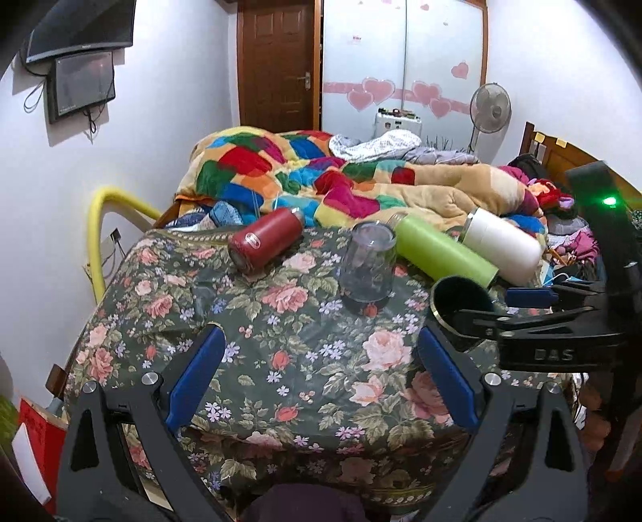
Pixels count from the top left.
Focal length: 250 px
Q1. The dark cup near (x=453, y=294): which way does the red bottle have to move to get there, right or left?
[A] right
[B] left
A1. [A]

Q2. Looking at this image, is the red bottle too wide for a gripper whose fingers open to 1 inch?
[A] No
[B] Yes
A2. [B]

